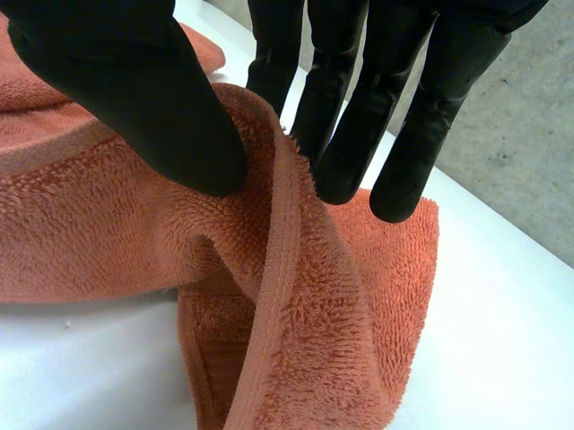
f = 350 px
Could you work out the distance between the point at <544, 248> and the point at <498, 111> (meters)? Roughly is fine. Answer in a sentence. The distance from the point at <544, 248> to the point at <498, 111> is 0.23 meters.
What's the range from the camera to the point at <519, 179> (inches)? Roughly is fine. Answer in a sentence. Measured from the camera, the point at <519, 179> is 22 inches away.
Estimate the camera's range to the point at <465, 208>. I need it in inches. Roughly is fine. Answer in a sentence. The distance from the camera to the point at <465, 208> is 21 inches.
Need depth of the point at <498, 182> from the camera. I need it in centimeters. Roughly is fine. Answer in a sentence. Seen from the camera, the point at <498, 182> lies at a depth of 58 centimeters.
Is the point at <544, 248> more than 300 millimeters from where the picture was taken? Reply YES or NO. YES
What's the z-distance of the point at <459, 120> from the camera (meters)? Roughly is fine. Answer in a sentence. In camera coordinates, the point at <459, 120> has a depth of 0.60 meters.
